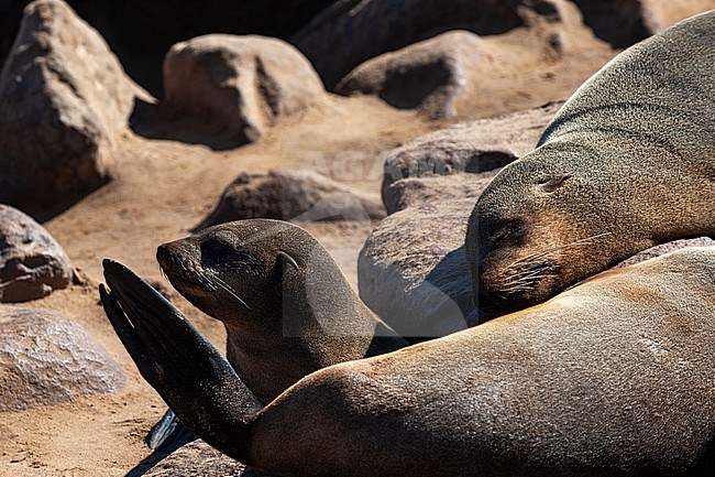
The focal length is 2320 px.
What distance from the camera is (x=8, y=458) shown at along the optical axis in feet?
30.8

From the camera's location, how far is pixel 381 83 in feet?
74.0

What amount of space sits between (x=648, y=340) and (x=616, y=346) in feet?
0.45

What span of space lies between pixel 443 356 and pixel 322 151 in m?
13.8

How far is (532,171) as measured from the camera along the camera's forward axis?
9430 mm

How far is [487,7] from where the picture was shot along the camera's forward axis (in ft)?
78.7

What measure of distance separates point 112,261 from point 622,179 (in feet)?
8.43

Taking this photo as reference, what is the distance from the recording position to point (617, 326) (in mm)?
6797

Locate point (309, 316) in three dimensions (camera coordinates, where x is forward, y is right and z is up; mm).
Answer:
(8336, -172, -281)

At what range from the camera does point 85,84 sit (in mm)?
20453

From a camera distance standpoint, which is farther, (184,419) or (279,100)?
(279,100)

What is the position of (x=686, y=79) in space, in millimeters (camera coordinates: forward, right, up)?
(10453, 1487, 715)

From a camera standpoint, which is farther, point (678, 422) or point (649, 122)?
point (649, 122)

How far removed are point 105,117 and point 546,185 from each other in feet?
38.9

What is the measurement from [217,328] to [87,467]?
173 inches

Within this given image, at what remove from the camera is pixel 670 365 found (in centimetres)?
661

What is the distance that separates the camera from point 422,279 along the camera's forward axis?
9.95 metres

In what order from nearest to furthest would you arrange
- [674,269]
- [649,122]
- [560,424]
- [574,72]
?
[560,424], [674,269], [649,122], [574,72]

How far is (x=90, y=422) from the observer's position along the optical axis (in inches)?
413

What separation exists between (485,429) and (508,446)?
0.25ft

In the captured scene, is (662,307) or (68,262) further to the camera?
(68,262)

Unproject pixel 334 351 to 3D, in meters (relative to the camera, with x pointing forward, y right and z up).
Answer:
(8.36, -0.08, -0.41)

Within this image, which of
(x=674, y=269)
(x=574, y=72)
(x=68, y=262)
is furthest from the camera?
(x=574, y=72)
